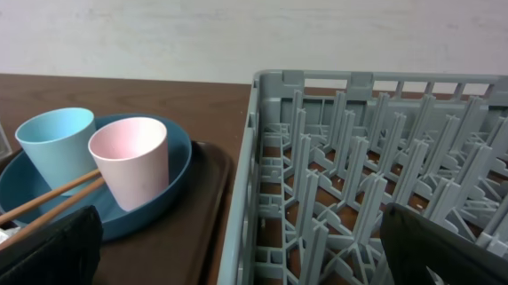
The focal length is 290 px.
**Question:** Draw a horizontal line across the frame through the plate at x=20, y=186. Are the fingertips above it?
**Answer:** No.

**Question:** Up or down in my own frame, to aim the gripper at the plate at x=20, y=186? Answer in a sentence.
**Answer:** In the end effector's frame, pointing straight at the plate at x=20, y=186 requires the gripper to move down.

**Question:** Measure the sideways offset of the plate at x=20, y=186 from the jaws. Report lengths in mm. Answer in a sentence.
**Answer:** Taken left-right from the claw, the plate at x=20, y=186 is located 232 mm left.

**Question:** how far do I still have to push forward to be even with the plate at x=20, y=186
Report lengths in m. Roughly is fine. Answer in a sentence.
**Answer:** For the fingertips to be even with the plate at x=20, y=186, the arm must advance 0.18 m.

